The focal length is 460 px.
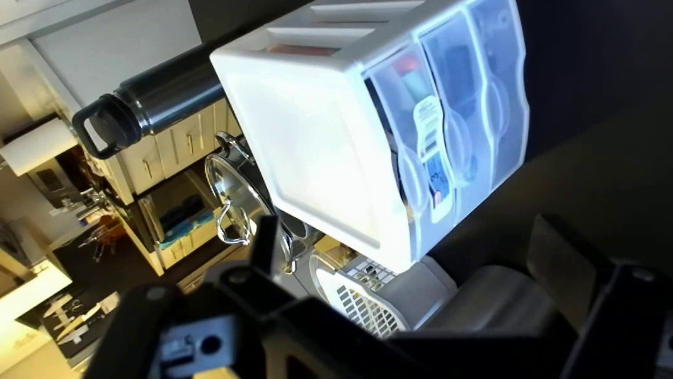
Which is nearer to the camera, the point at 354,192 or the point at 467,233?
the point at 354,192

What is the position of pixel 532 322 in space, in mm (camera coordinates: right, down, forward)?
(211, 144, 505)

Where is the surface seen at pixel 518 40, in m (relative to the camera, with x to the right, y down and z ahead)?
(0.145, -0.119, 0.376)

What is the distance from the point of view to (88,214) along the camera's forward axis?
2.806 metres

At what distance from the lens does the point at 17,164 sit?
1.912 m

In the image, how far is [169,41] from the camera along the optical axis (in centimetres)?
217.9

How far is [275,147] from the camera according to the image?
16.45 inches

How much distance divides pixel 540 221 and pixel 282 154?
0.938 ft

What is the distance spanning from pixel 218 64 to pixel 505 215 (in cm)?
34.0

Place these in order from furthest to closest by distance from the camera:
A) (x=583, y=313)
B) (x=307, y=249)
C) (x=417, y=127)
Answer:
(x=307, y=249), (x=417, y=127), (x=583, y=313)

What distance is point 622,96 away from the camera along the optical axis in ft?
1.171

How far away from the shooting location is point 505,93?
37.2cm

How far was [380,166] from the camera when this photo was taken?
1.021 ft

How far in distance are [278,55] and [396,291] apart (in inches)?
14.27

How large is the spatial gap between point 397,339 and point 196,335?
1.92 inches

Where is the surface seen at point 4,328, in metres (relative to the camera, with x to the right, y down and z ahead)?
(-1.987, 0.835, 2.712)

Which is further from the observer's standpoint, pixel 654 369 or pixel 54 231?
pixel 54 231

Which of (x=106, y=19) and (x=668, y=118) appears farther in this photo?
(x=106, y=19)

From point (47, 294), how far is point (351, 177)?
3017 mm

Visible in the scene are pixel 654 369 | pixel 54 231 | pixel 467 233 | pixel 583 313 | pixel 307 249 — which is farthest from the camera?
pixel 54 231

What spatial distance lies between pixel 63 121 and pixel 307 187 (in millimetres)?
2048

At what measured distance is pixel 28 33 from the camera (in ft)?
6.090

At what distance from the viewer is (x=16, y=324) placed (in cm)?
276.0
